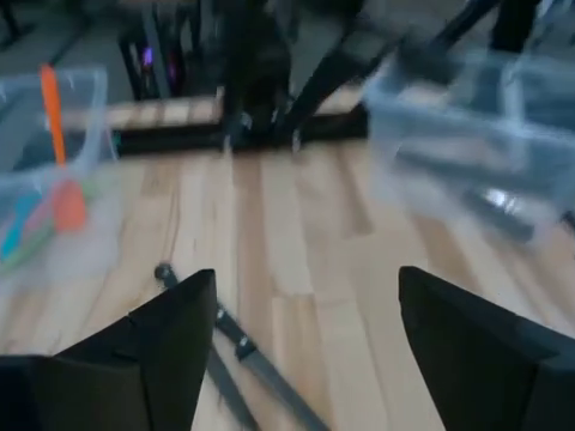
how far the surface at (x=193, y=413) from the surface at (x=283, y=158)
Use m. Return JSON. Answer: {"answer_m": 0.533}
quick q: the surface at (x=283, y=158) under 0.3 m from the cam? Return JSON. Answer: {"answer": false}
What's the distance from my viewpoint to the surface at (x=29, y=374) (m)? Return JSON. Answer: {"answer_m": 0.034}
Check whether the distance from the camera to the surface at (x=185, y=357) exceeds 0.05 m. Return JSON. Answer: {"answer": true}
